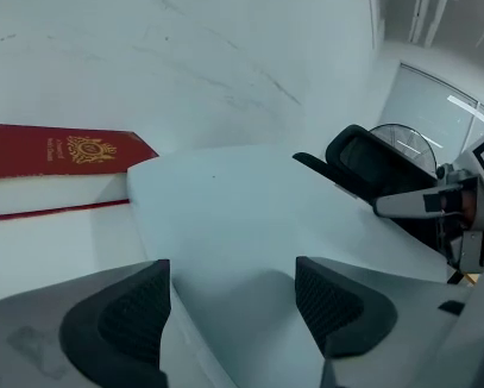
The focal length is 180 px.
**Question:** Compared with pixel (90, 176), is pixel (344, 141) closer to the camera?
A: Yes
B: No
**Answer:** B

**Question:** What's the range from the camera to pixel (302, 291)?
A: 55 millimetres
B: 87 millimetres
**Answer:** B

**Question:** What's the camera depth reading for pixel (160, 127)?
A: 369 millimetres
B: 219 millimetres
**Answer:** A

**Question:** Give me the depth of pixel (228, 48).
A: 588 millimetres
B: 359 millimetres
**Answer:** B

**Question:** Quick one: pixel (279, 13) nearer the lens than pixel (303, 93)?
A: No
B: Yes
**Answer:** B

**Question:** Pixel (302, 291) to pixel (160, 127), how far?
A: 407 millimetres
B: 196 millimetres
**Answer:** A

